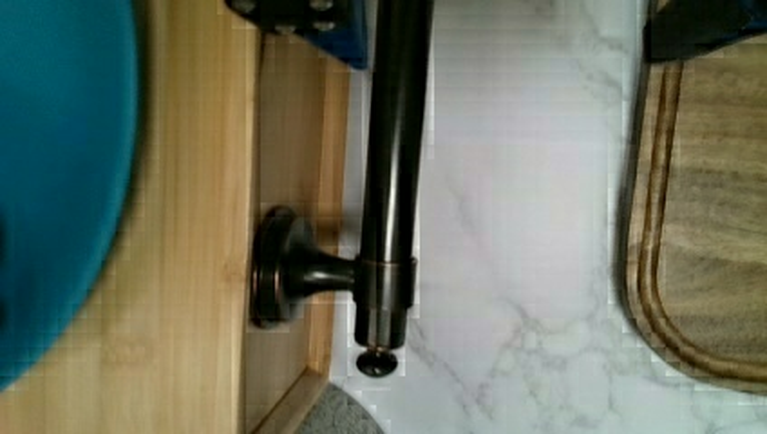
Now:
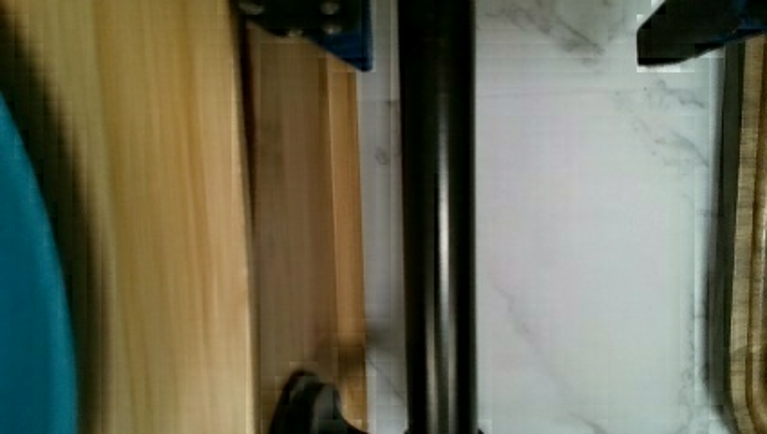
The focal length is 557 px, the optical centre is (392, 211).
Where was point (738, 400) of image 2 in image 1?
[632, 286]
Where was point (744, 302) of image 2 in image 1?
[642, 206]
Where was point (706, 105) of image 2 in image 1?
[630, 53]
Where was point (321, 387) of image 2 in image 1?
[295, 217]
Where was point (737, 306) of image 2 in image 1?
[636, 208]
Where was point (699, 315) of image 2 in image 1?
[610, 223]
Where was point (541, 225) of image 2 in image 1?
[492, 139]
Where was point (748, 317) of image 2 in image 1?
[644, 218]
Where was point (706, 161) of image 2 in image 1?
[627, 98]
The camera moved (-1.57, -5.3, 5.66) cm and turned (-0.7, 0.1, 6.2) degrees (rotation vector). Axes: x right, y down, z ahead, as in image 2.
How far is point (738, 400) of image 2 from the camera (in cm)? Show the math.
Same point in image 1: (632, 286)
Lens distortion: small
With the camera's turn undone = (632, 286) rotated by (0.7, -0.1, -6.2) degrees = (637, 253)
Disparity in y = 253 - 400 = -147 px
Pixels from centre = 253 - 211 = 42 px
Depth = (focal length * move down - pixels from centre * move ahead) / disparity = (557 * (-5.3) - 42 * 5.66) / (-147) = (-2952.1 - 237.72) / (-147) = -3189.82 / (-147) = 21.7 cm
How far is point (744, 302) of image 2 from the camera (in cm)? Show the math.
Same point in image 1: (642, 206)
Lens distortion: small
With the camera's turn undone = (642, 206) rotated by (0.7, -0.1, -6.2) degrees = (639, 172)
Disparity in y = 172 - 302 = -130 px
Pixels from centre = 172 - 211 = -39 px
Depth = (focal length * move down - pixels from centre * move ahead) / disparity = (557 * (-5.3) - (-39) * 5.66) / (-130) = (-2952.1 - (-220.74)) / (-130) = -2731.36 / (-130) = 21.0 cm
